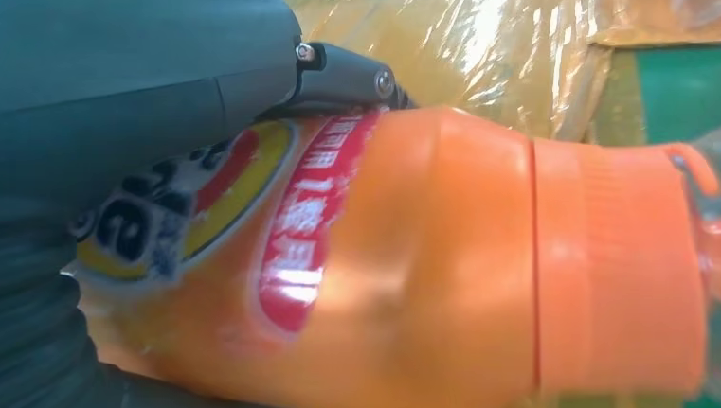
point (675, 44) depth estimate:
18.2 centimetres
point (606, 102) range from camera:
17.5 centimetres
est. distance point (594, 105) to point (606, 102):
0.5 centimetres
